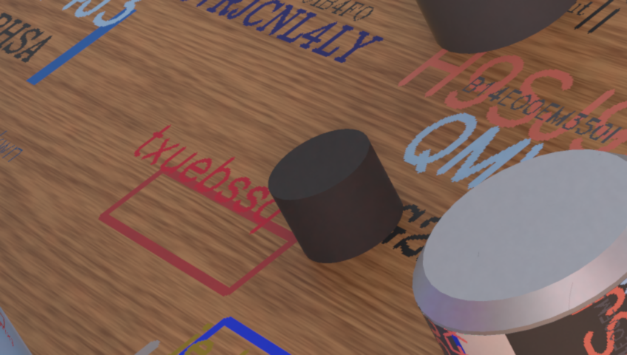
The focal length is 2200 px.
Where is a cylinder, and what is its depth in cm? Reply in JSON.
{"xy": [336, 196], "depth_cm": 69.3}
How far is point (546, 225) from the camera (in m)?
0.421
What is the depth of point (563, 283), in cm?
40.4
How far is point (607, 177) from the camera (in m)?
0.425
